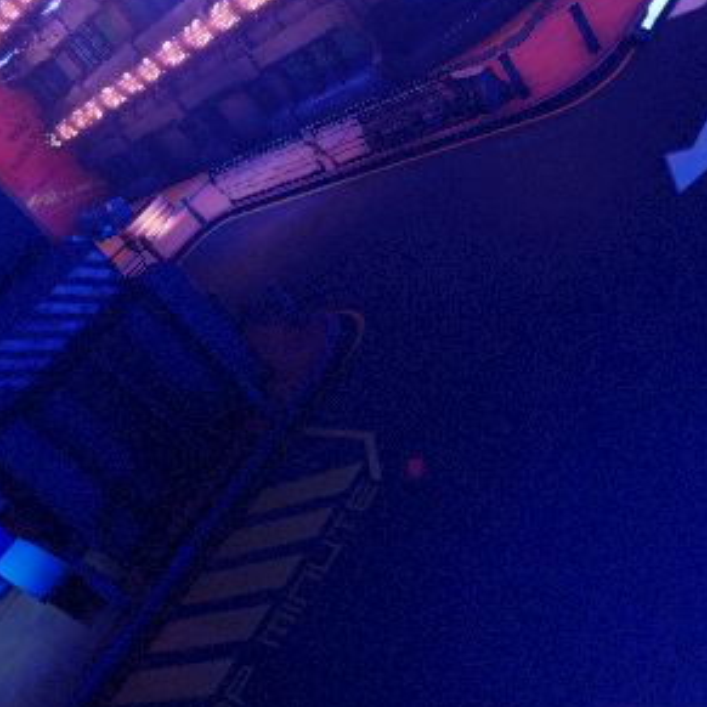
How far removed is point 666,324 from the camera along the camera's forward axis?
8.88 meters

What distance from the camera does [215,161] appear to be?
30290 millimetres

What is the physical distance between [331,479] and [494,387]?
2.52 metres

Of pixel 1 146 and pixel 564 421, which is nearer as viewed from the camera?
pixel 564 421

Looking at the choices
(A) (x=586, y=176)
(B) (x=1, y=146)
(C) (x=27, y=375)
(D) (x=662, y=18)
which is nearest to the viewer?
(C) (x=27, y=375)

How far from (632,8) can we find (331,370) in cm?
1006

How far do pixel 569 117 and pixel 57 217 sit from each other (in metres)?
27.8

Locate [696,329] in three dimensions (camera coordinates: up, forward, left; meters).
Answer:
(0.26, 8.55, -3.69)

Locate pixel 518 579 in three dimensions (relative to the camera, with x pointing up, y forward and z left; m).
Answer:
(-2.16, 7.49, -1.57)

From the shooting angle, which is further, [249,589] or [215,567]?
[215,567]

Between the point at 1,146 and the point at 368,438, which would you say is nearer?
the point at 368,438

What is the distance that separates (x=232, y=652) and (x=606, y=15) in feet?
48.4

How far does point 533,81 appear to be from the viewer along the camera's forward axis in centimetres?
1645

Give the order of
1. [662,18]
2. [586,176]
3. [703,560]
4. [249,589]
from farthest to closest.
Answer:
1. [662,18]
2. [586,176]
3. [249,589]
4. [703,560]

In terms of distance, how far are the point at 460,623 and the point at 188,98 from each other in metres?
25.1

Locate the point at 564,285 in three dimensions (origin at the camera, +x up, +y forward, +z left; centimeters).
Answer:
(92, 1064, -285)

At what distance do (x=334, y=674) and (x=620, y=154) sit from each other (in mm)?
8924

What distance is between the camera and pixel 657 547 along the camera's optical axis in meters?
6.87

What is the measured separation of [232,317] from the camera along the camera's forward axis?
15.7 meters

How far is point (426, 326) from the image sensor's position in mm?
12033

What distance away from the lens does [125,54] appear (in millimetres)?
28220

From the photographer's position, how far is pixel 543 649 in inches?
267

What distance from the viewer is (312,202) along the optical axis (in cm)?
2023
